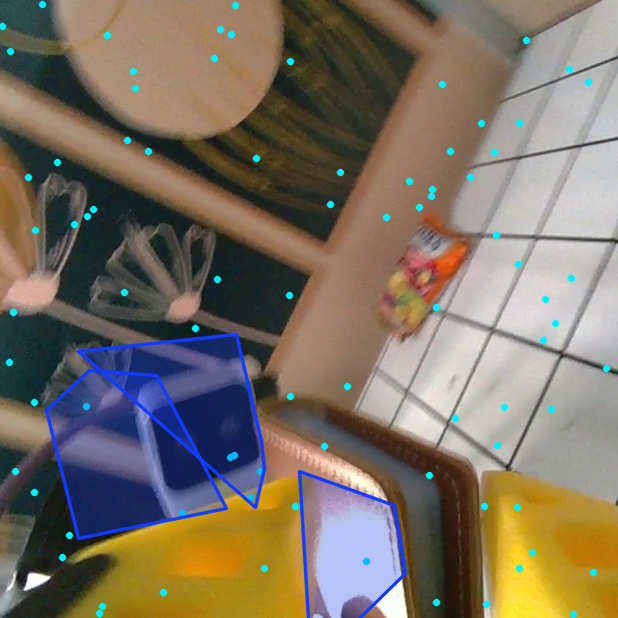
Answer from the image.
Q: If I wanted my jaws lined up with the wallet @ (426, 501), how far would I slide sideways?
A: 0.5 cm to the right
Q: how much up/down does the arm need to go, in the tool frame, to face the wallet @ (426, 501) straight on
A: 0.3 cm down
